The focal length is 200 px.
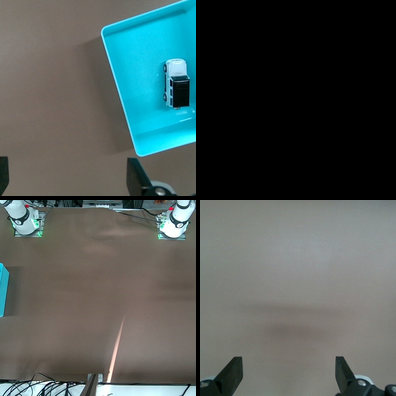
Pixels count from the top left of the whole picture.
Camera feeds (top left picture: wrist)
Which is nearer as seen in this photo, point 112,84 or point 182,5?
point 182,5

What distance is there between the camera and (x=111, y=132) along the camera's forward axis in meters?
0.598

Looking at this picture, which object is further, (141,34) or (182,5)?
(141,34)

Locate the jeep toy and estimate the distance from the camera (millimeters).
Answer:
(176, 83), 522 millimeters

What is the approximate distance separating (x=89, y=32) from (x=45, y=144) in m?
0.351

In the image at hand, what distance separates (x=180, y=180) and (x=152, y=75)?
33.4 centimetres

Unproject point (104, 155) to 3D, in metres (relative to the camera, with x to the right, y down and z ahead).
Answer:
(0.019, 0.172, 0.615)

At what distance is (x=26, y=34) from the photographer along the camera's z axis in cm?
52.6

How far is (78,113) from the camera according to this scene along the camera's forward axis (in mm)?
582

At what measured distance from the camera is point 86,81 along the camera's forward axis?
56.1cm

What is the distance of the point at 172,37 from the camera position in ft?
1.783

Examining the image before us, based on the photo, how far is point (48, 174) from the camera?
62.4 cm

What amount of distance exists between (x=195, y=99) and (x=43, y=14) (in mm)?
478

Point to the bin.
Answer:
(116,80)

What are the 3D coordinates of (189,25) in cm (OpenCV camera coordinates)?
(23.9, -18.9, 53.4)

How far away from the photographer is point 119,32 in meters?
0.533

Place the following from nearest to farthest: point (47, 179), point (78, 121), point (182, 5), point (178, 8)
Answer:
point (182, 5), point (178, 8), point (78, 121), point (47, 179)

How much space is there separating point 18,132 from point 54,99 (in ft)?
0.494

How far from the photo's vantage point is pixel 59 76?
556 millimetres
